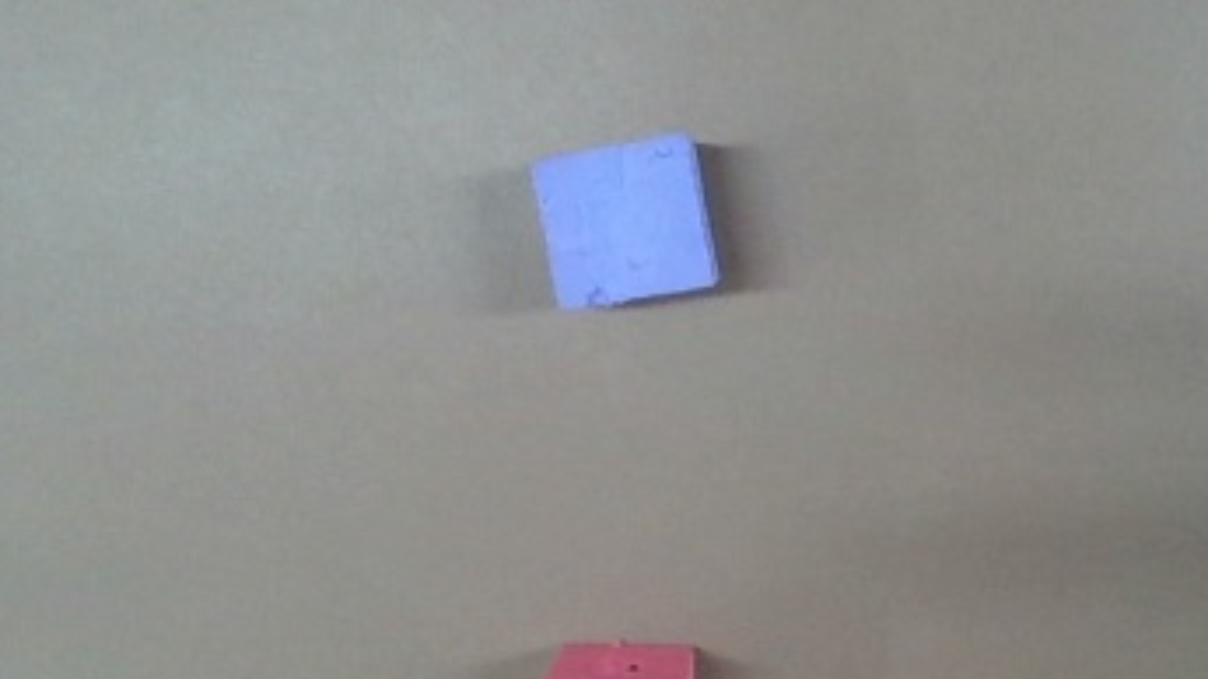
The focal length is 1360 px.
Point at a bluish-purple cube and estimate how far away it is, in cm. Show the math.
Pixel: (628, 208)
Edge pixels: (546, 236), (705, 209)
Span in pixels = sqrt((705 - 546)^2 + (236 - 209)^2) = 161 px
Actual span ≈ 6.2 cm
Depth = focal length * actual span / span in pixels = 1360 * 6.2 / 161 = 52.4 cm
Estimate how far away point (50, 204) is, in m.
0.584
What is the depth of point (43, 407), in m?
0.600
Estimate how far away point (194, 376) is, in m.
0.596
